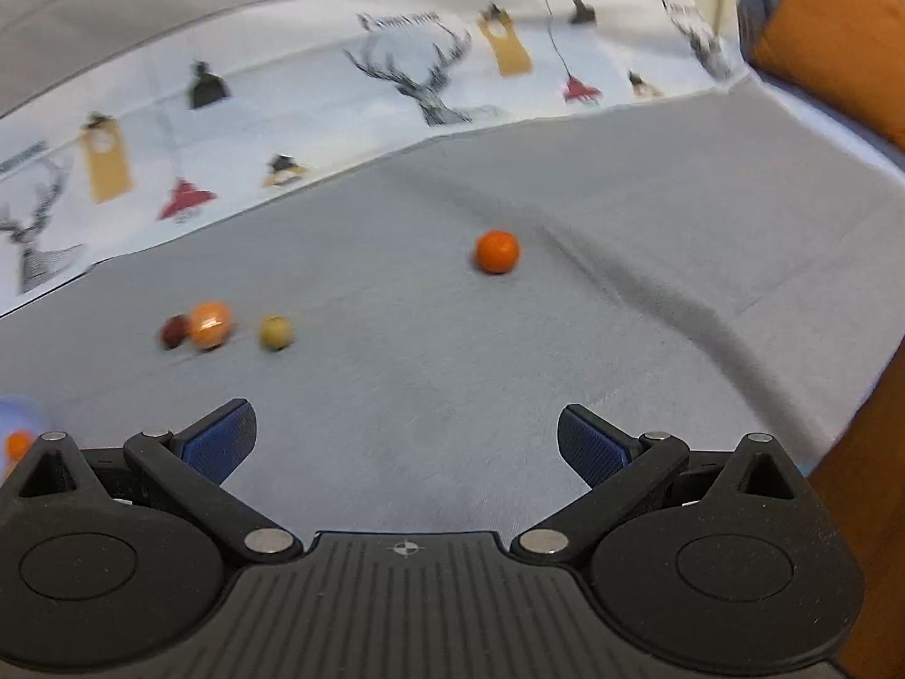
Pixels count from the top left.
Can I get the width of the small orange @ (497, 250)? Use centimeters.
4cm.
